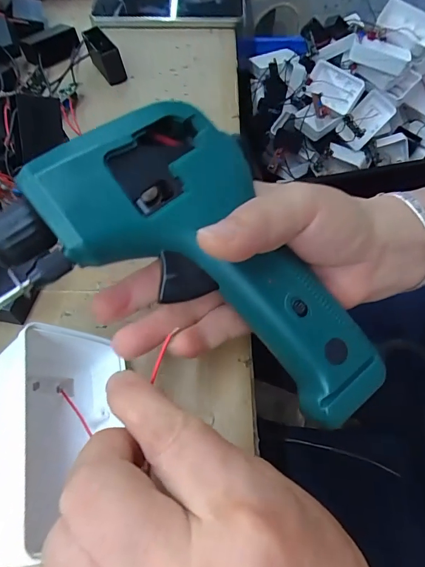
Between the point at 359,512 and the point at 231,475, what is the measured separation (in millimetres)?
289

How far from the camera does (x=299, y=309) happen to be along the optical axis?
0.571ft

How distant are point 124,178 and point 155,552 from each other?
13.2cm

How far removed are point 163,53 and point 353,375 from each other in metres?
0.361

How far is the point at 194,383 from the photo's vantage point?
0.209m

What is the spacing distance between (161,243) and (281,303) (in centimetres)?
5.9

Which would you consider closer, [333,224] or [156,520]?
[156,520]

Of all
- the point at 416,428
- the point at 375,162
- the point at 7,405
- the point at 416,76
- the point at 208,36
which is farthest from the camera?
the point at 375,162

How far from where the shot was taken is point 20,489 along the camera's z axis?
134 mm

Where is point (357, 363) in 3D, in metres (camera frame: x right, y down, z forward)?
(0.066, 0.037, 0.178)

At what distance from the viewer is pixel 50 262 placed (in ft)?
0.522

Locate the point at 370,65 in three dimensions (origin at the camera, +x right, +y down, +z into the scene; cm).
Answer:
(25.0, -34.5, 61.7)

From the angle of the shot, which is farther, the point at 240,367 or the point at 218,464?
the point at 240,367

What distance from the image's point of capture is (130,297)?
19.5cm

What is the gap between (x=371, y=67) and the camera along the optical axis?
2.022 feet

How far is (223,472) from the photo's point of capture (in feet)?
0.362

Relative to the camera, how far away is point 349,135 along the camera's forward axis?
653 mm

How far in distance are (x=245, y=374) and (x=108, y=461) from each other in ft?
0.359

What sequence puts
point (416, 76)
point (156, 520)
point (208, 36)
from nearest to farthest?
1. point (156, 520)
2. point (208, 36)
3. point (416, 76)

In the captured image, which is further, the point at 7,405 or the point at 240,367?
the point at 240,367

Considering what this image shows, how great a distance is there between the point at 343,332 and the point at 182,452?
0.097 m

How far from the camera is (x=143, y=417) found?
0.422 feet

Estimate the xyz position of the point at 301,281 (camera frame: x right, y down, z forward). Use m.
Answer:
(0.040, -0.001, 0.177)
